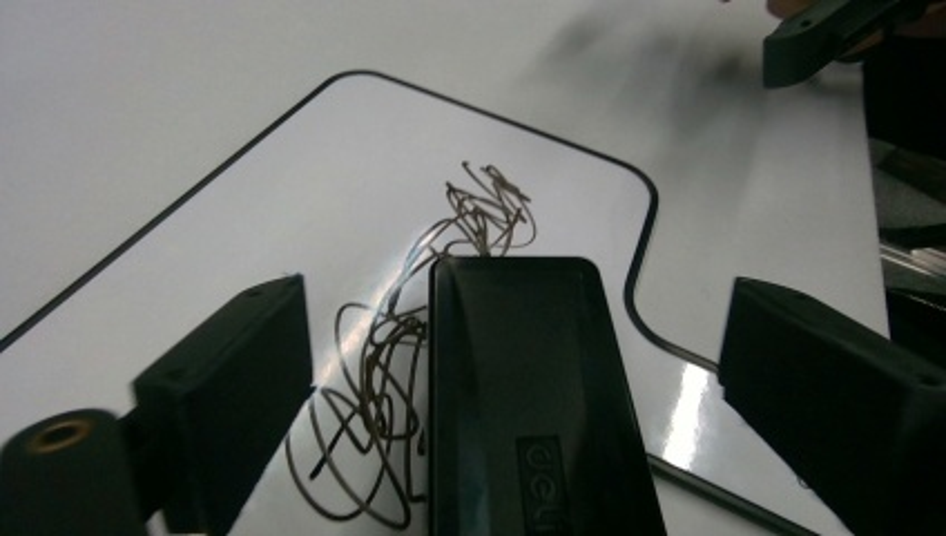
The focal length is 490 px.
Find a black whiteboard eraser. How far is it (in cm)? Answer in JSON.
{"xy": [525, 391], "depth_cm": 11.4}
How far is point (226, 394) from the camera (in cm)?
6.7
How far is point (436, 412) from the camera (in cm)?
11.0
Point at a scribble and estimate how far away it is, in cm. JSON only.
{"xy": [469, 224], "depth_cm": 18.5}
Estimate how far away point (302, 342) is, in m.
0.09
